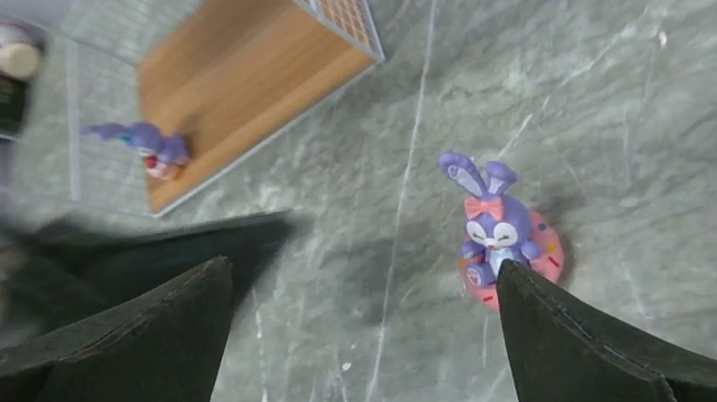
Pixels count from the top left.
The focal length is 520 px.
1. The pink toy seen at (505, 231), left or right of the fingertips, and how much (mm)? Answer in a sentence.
For the fingers to line up with the pink toy seen at (505, 231), the hand should shift 70 millimeters to the right.
